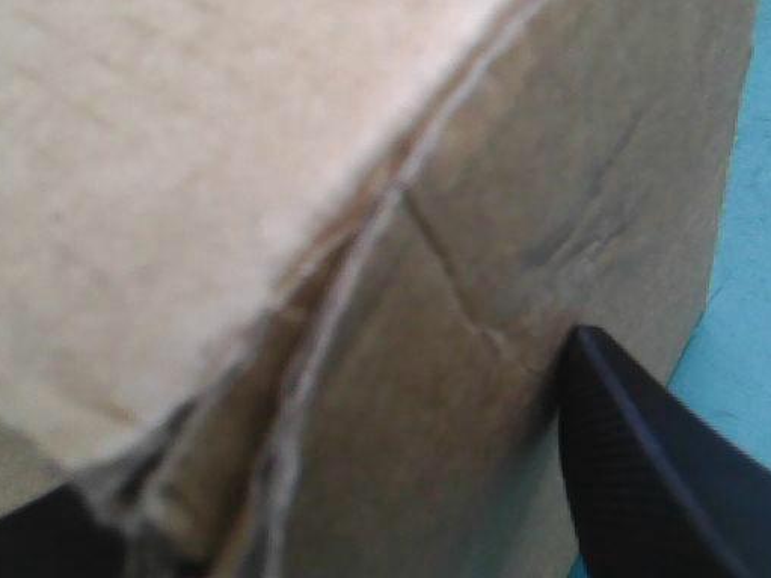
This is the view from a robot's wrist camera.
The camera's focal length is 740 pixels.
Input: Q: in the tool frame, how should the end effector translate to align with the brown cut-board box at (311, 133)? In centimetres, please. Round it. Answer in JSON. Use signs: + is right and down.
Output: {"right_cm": -1, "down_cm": -5}
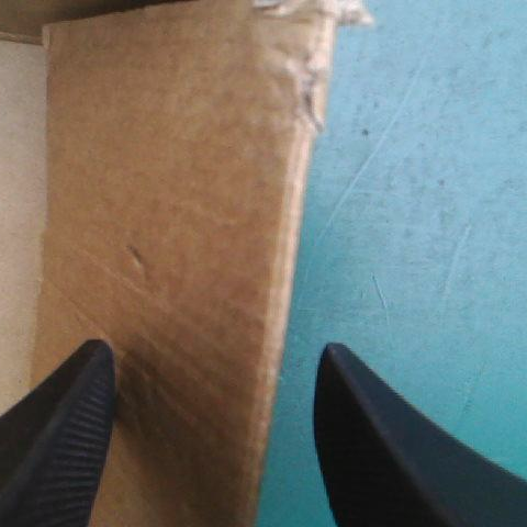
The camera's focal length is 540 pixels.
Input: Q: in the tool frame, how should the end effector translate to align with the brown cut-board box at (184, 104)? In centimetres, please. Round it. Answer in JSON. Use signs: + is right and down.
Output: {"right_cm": -1, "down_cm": -6}
